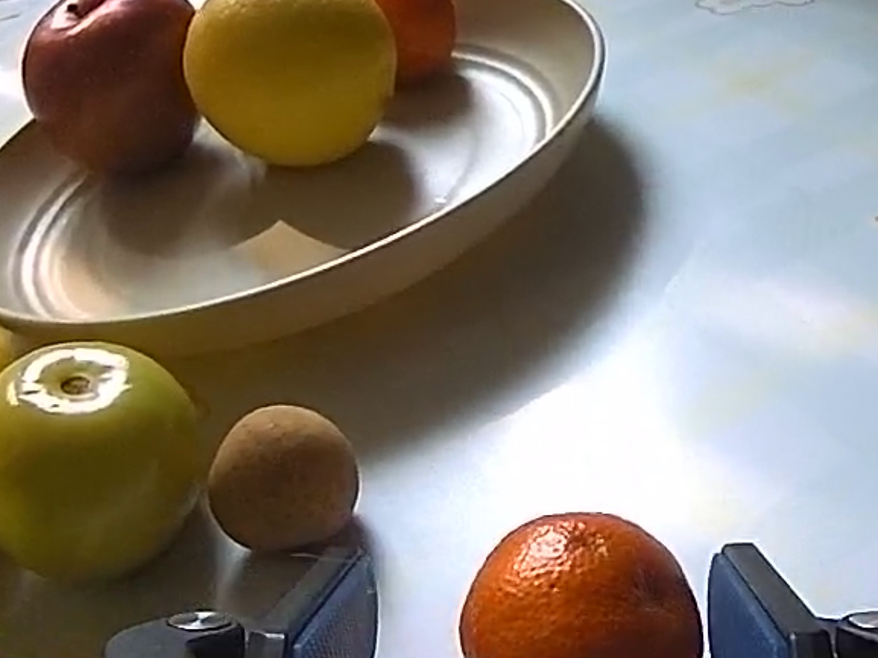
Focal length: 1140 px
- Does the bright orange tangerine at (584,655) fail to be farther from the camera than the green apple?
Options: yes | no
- yes
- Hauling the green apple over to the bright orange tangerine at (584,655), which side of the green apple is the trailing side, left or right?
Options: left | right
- left
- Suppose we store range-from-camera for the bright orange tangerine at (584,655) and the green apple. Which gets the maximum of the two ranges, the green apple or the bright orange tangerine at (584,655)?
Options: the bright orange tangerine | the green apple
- the green apple
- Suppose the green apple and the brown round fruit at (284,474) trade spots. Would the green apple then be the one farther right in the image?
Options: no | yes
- yes
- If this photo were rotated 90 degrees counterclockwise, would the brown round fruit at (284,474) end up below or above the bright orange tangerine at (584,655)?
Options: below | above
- below
